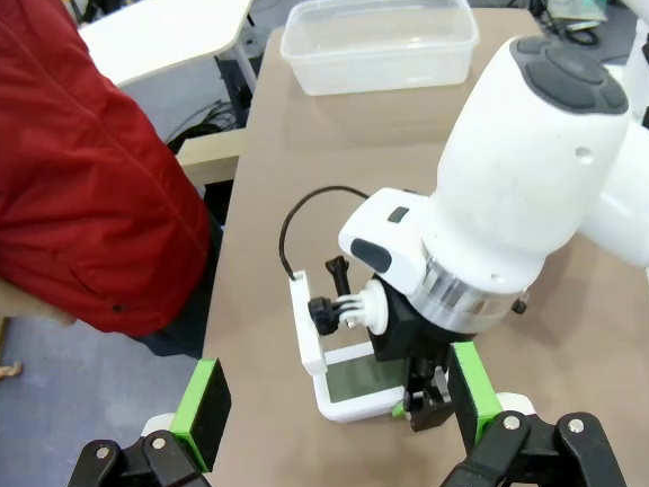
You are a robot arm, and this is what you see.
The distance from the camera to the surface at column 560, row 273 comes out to 0.459 m.
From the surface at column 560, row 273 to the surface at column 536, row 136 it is 0.374 m.
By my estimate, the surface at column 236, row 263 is 0.563 m from the camera.
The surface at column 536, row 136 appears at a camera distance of 0.158 m.
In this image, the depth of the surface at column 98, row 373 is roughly 1.576 m.
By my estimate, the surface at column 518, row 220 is 0.187 m from the camera.
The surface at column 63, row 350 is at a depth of 1.671 m.
